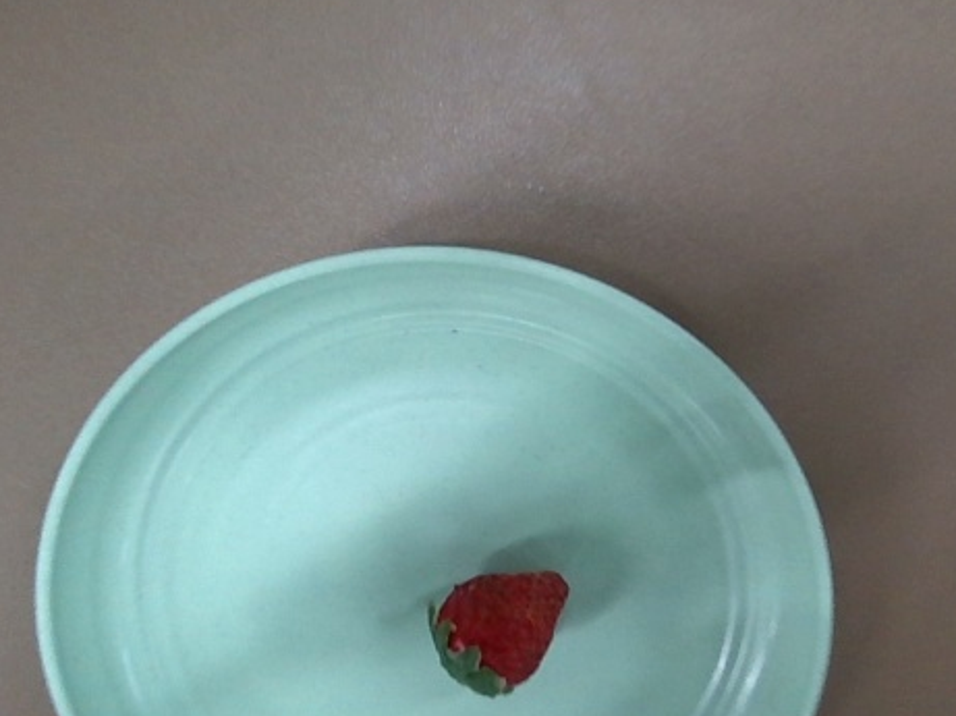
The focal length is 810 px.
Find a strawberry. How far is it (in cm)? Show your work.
Position in the image: (494, 623)
Edge pixels: (447, 669), (558, 576)
Size in the image = √((558 - 447)² + (669 - 576)²) = 145 px
Actual size ≈ 3.8 cm
Distance = focal length · actual size / size in the image = 810 · 3.8 / 145 = 21.2 cm
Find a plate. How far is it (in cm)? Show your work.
Position in the image: (376, 428)
Edge pixels: (38, 591), (830, 591)
Size in the image = 830 - 38 = 792 px
Actual size ≈ 19.3 cm
Distance = focal length · actual size / size in the image = 810 · 19.3 / 792 = 19.7 cm
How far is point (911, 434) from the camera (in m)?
0.222
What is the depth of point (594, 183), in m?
0.201
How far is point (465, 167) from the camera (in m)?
0.198
